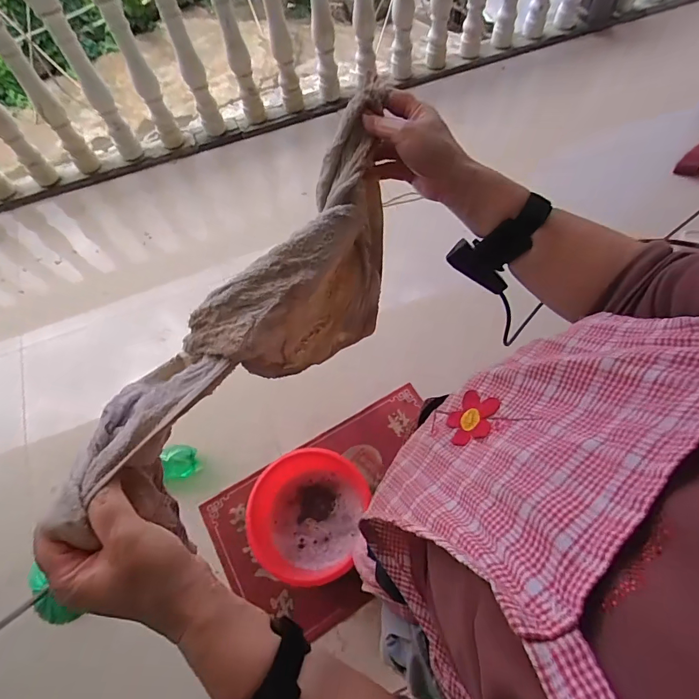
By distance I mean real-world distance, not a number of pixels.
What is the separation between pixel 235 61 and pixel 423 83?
3.192 feet

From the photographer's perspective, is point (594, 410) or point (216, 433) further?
point (216, 433)

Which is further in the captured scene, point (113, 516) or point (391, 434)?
point (391, 434)

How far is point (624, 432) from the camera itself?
212 mm

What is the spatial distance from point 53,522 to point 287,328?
0.23 m

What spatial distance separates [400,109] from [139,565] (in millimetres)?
470

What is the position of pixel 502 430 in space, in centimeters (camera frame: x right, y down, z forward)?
(10.2, 5.4, 27.5)

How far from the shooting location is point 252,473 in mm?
1350

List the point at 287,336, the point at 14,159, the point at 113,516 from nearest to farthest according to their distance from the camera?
the point at 113,516 < the point at 287,336 < the point at 14,159

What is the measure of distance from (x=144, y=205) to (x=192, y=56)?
2.463ft

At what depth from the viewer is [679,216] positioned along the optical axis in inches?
73.96

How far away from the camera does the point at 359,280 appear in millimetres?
462

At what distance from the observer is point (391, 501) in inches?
11.97

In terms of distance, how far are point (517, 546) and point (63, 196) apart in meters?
2.54

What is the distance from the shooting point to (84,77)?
5.613ft

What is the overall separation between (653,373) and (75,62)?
2.22 metres

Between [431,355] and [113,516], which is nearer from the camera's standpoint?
[113,516]

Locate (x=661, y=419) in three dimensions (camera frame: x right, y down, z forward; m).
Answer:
(0.153, 0.035, 0.202)

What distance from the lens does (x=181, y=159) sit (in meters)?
2.07

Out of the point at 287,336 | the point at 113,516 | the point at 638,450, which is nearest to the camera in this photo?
the point at 638,450

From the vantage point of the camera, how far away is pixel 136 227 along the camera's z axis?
2.29 meters

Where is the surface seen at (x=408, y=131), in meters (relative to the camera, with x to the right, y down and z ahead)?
(0.058, -0.212, 0.401)

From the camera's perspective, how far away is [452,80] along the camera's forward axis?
2164mm
